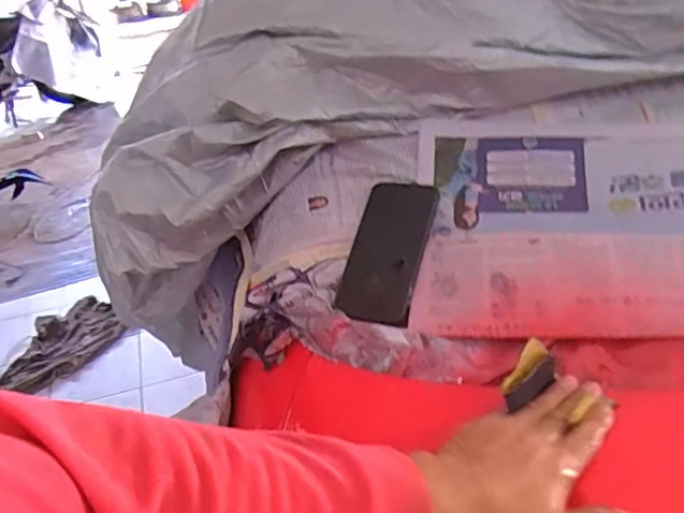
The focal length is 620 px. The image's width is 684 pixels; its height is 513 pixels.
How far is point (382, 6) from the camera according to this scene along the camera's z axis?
0.712m

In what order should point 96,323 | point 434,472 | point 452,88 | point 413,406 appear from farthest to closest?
point 96,323 > point 452,88 > point 413,406 > point 434,472

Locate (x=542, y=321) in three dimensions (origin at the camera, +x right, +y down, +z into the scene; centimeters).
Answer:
(19.4, 6.3, 59.5)

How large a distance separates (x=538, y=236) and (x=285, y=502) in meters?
0.399

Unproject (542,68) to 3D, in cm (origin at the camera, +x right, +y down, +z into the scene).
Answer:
(22.1, -20.8, 67.9)

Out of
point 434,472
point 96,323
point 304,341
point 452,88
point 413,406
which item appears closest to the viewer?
point 434,472

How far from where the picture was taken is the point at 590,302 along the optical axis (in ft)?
1.935

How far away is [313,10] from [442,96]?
0.594 feet

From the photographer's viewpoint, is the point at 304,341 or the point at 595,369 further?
the point at 304,341

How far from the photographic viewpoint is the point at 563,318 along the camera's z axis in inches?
23.28

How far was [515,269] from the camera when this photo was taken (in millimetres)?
627

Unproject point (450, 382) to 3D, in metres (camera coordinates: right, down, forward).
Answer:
(0.100, 0.117, 0.570)

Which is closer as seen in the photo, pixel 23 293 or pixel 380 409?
pixel 380 409

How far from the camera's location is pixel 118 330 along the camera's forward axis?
87.34 inches

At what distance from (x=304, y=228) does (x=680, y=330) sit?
0.407m

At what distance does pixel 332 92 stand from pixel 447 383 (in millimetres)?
352

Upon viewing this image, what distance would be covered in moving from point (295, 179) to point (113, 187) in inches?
9.60

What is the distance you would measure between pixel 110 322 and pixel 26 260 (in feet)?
2.226

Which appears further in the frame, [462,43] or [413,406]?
[462,43]

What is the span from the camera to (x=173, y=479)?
36.1cm

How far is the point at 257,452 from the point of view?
0.397 meters

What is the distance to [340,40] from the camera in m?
0.709

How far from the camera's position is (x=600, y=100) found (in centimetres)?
72.2
